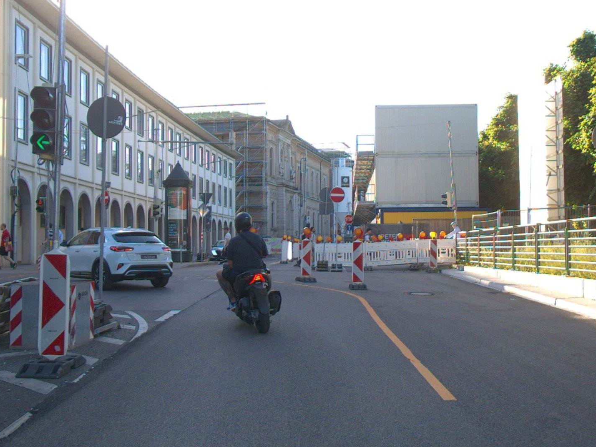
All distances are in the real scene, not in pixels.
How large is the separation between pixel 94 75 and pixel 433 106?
19.9m

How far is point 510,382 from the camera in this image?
661cm

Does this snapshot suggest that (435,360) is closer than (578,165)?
Yes

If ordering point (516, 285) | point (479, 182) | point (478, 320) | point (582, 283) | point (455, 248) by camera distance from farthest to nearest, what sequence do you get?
point (479, 182), point (455, 248), point (516, 285), point (582, 283), point (478, 320)

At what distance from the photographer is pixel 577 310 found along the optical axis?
12.5 metres

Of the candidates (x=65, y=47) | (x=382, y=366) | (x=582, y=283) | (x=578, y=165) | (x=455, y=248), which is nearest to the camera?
(x=382, y=366)

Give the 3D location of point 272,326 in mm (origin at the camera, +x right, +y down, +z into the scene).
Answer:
(-350, 1357, 9314)

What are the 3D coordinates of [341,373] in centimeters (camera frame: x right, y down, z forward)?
(47, 152, 716)

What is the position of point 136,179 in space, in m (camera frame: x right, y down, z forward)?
(-11.25, -2.95, 47.27)

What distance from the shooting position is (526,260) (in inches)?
772

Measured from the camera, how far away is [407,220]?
121 ft

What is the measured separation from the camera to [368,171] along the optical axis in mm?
44627

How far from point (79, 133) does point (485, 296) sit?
28123mm

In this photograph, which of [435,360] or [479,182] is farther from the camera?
[479,182]

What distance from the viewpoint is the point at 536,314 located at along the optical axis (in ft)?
38.9

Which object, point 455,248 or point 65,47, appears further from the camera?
point 455,248

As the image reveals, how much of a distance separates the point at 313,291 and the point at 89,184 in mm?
25545

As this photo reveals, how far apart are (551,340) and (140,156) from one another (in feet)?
142

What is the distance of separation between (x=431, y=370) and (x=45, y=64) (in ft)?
103

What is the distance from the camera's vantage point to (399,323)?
35.1 feet

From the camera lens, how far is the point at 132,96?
1828 inches

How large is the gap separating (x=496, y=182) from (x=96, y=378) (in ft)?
136

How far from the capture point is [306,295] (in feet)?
51.1
